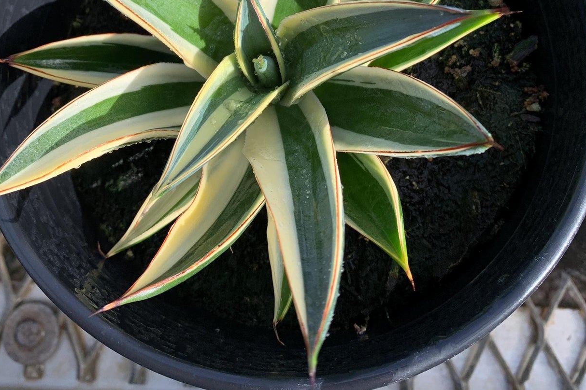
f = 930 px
Operator: How far back from the lens is the agave leaf at x=303, y=208 in mm? Roughly is fine. Say it as you would aloud.
Robot: Two hundred ten millimetres.
Operator: Estimate how far from the lens the agave rosette is. Answer in mm. Roughly is fine. Say it as you would aloud.
Robot: Two hundred twenty-three millimetres.
